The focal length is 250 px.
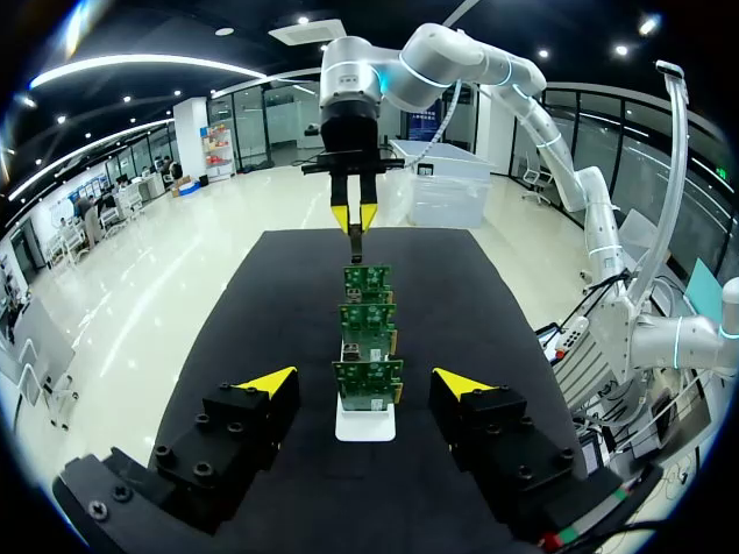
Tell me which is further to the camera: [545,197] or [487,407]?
[545,197]

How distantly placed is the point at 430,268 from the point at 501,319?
0.728 feet

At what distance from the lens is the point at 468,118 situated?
4.332m

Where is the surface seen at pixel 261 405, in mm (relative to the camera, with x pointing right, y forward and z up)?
(-41, 77, -49)

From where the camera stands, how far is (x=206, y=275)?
1.919m

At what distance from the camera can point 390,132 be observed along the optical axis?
4544mm

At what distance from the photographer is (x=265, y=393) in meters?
0.085

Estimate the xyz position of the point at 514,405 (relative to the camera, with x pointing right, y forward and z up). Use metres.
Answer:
(0.054, 0.070, -0.048)

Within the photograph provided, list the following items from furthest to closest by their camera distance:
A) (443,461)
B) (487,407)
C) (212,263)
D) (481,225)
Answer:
(481,225), (212,263), (443,461), (487,407)

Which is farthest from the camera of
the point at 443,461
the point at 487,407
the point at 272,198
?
the point at 272,198

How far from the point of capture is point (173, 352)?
122.5cm

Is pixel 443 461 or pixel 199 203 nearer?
pixel 443 461

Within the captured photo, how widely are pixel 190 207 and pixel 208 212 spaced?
2.830ft

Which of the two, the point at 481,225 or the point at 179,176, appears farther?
the point at 179,176

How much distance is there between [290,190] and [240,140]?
2.651 metres

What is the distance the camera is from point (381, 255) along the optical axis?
0.650 metres

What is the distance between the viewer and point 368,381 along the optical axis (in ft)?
0.762

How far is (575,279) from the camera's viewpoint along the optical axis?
1.822m

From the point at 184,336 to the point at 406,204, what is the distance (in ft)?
7.728

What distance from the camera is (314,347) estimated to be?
1.334ft

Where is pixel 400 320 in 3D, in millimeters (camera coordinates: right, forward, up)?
(60, 459, -83)

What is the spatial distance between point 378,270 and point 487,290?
0.330 m

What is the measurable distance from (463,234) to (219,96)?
21.813 ft
